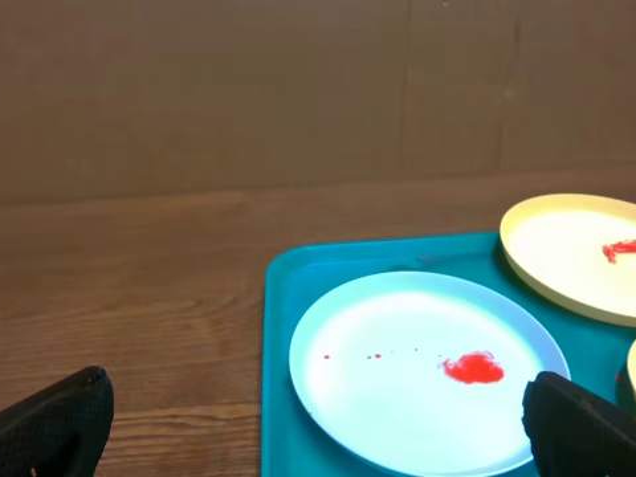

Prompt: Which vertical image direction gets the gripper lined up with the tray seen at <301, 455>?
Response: down

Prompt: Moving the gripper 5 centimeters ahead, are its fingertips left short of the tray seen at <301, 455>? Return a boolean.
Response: true

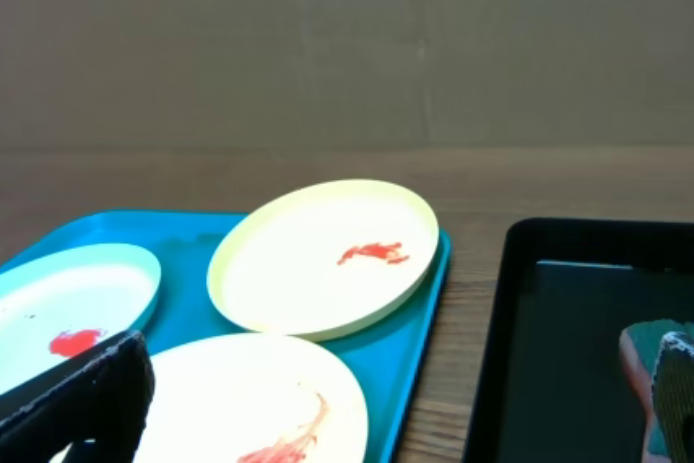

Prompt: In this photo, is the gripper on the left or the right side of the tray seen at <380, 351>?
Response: right

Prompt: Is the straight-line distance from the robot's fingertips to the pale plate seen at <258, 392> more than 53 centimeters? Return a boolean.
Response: false

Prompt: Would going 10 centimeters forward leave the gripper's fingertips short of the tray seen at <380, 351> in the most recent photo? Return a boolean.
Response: true

